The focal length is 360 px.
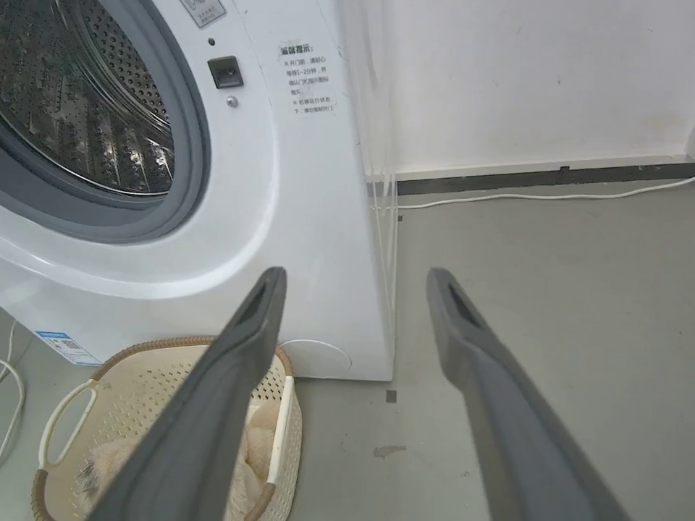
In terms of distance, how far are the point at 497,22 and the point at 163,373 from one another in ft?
2.76

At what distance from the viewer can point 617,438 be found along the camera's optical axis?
18.49 inches

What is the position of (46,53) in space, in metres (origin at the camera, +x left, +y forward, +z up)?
(0.384, 0.429, 0.265)

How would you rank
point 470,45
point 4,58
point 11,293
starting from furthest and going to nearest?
point 470,45, point 11,293, point 4,58

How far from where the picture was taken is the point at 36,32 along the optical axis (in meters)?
0.42

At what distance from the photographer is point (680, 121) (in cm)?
72.1

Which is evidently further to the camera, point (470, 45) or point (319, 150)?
point (470, 45)

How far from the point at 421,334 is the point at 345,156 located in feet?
1.41

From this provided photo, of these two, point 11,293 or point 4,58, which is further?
point 11,293

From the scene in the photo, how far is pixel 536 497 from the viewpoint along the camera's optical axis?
0.177 ft

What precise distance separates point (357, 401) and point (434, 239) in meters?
0.41

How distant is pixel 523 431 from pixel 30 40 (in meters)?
0.63

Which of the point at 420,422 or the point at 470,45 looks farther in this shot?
the point at 470,45

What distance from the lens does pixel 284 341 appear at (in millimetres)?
496

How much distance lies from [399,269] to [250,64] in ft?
1.81

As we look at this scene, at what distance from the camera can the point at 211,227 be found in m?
0.39

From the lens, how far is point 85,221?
420 mm

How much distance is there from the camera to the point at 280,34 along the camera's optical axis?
0.23 m

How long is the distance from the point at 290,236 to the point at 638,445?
0.53 metres

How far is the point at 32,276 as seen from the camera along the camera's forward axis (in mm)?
466

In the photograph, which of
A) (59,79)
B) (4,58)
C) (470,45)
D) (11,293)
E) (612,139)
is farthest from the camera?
(612,139)

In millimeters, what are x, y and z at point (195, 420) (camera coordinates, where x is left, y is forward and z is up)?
(27, 62, -28)

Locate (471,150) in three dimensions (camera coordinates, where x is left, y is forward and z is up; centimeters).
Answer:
(-28.9, 82.6, 25.8)
